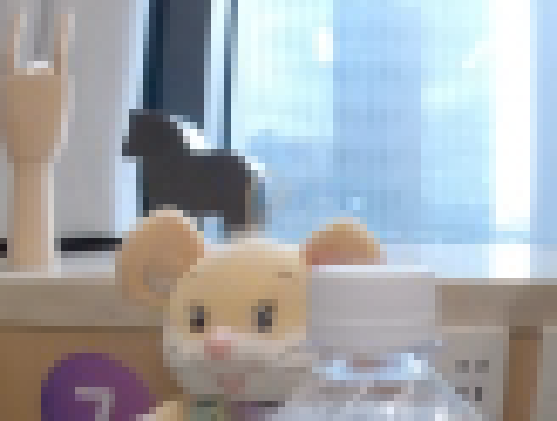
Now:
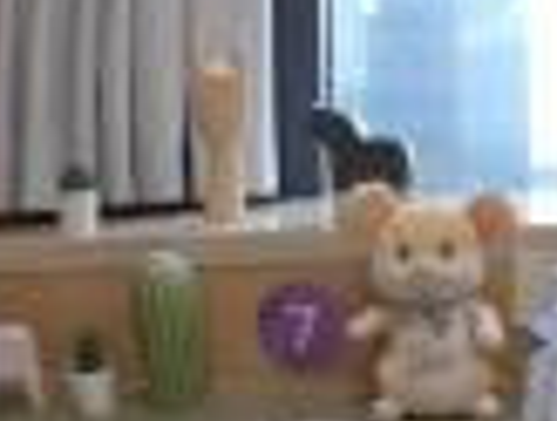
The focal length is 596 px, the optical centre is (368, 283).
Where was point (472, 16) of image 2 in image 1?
[399, 32]
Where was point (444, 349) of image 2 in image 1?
out of view
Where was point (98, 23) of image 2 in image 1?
out of view
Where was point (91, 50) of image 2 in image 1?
out of view
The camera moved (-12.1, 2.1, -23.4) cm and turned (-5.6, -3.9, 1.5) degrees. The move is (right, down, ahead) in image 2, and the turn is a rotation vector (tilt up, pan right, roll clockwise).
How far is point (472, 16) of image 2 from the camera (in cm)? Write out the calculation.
Match in image 1: (399, 32)
Lens distortion: too large to triangulate
Depth by eye ≈ 126.6 cm
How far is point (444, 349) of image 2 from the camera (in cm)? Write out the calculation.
Match in image 1: out of view, so can't triangulate
Depth by eye ≈ 63.0 cm
